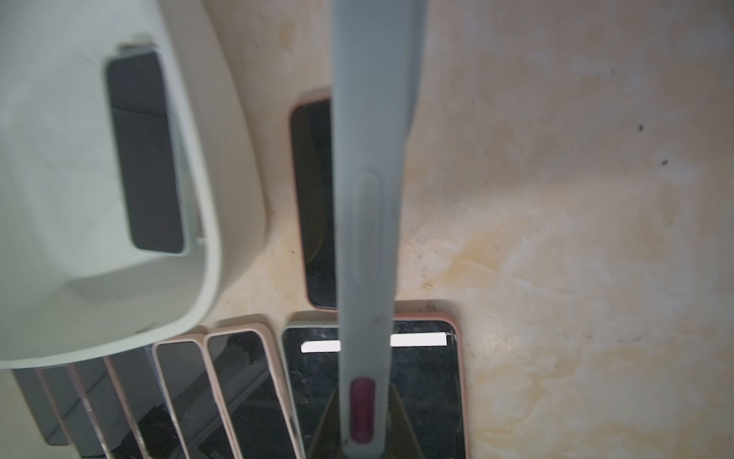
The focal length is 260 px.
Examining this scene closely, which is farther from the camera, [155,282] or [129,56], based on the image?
[155,282]

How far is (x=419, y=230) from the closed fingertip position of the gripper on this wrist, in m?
0.114

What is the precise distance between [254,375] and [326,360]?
85mm

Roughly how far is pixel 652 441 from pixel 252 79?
365mm

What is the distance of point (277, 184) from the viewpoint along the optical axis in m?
0.210

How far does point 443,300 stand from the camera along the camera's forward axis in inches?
7.48

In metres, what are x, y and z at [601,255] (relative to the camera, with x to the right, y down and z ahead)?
(0.145, 0.008, 0.157)

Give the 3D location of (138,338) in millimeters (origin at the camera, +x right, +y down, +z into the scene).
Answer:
(-150, 60, 171)

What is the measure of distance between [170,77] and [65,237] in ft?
1.044

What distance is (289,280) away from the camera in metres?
0.225

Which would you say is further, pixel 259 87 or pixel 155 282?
pixel 155 282

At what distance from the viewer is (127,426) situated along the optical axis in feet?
1.106

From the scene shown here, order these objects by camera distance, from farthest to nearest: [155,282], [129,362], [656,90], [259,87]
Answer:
[129,362] → [155,282] → [259,87] → [656,90]

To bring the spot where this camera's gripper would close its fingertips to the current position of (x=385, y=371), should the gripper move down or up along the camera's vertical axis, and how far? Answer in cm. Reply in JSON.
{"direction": "up", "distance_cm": 2.1}

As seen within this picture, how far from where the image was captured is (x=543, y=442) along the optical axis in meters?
0.187

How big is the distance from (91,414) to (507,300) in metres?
0.545

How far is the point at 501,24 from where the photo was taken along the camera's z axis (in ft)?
0.494

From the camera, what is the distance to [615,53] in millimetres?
139

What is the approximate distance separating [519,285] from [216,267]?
0.187 m

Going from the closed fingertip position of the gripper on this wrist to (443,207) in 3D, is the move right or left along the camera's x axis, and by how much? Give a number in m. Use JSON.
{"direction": "right", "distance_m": 0.055}

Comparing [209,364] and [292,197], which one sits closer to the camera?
[292,197]

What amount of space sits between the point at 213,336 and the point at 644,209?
346 millimetres

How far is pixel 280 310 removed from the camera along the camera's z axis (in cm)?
23.5

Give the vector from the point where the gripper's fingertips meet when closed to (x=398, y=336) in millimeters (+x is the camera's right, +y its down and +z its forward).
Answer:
(26, 18, 104)

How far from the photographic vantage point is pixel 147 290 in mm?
268

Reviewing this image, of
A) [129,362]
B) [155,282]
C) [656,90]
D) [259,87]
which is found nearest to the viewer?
[656,90]

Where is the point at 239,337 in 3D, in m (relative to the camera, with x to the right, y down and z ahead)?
(-0.120, 0.086, 0.248)
